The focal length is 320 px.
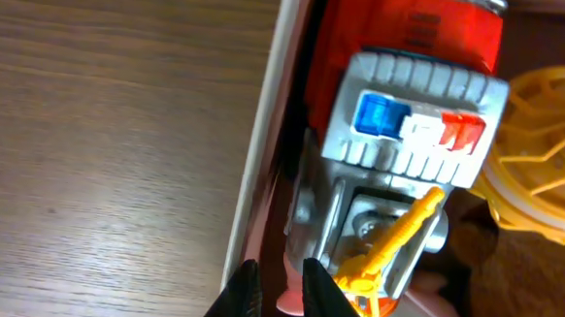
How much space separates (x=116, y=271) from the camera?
0.207 metres

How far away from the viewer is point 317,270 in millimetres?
82

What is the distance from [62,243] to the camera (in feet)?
0.672

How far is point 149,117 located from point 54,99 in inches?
2.16

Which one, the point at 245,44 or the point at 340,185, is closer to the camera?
the point at 340,185

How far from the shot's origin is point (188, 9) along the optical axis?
14.9cm

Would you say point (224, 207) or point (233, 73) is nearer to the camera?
point (233, 73)

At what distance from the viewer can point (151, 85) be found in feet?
0.535

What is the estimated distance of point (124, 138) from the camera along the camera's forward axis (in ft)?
0.573

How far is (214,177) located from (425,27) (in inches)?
4.88

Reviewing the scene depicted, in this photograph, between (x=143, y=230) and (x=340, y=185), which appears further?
(x=143, y=230)

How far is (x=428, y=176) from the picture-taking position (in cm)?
10.6

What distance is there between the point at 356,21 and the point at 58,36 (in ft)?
0.493

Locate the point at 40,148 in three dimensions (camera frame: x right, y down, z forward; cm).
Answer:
(-14.2, -0.6, 18.3)

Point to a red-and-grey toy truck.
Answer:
(399, 124)

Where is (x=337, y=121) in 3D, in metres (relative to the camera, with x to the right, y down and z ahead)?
(0.018, -0.012, 0.102)

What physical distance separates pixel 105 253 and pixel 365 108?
19.2 cm

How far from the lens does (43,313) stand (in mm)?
229
